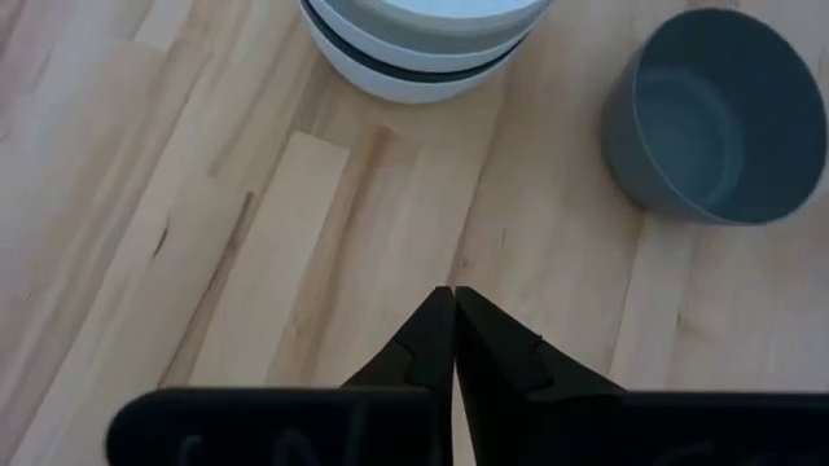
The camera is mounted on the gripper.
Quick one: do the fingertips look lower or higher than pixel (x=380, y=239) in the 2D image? lower
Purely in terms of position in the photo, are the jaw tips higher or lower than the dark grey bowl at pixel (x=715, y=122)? lower
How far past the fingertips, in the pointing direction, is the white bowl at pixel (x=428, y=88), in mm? about 177 mm
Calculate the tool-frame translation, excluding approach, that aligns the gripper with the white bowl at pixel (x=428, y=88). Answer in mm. 4 mm to the left, 53 mm up
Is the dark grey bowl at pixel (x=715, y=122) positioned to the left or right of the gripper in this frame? right
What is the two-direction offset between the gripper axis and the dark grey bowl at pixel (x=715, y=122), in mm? 244 mm to the right, 27 mm up
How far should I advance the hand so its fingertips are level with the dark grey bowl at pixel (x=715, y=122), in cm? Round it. about 27 cm
